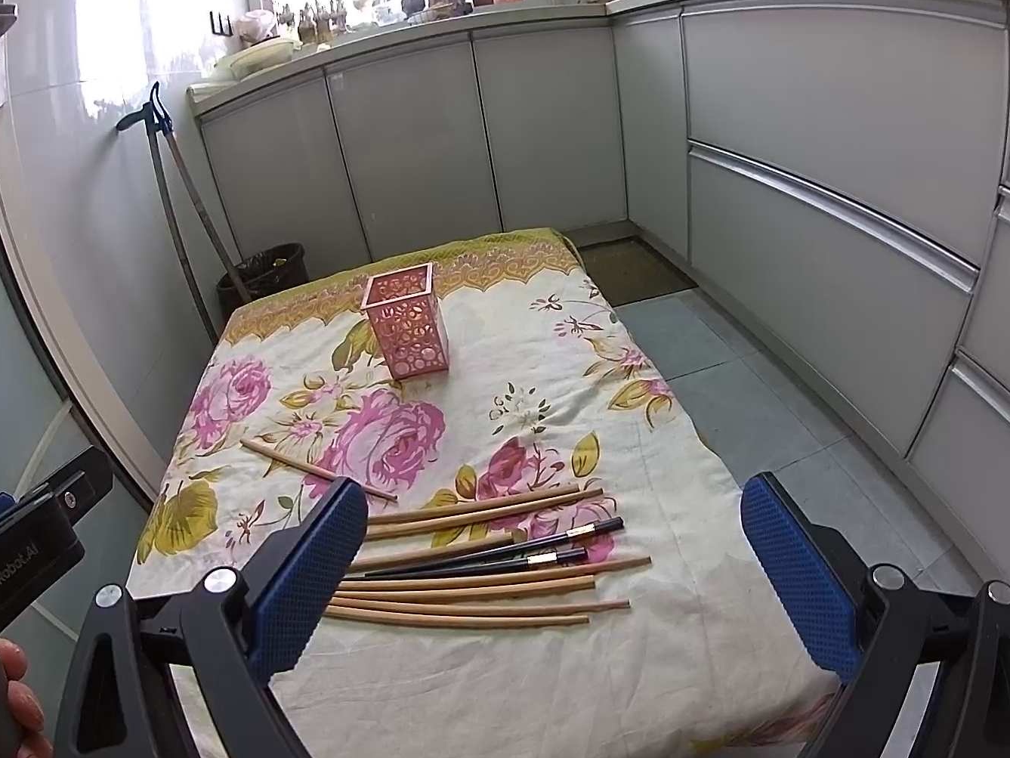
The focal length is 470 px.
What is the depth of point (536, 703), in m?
0.22
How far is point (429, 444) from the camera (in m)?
0.42
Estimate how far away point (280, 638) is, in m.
0.06
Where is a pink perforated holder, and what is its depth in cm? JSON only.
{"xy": [407, 326], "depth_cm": 47.6}
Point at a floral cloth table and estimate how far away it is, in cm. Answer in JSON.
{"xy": [489, 707], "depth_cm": 21.9}
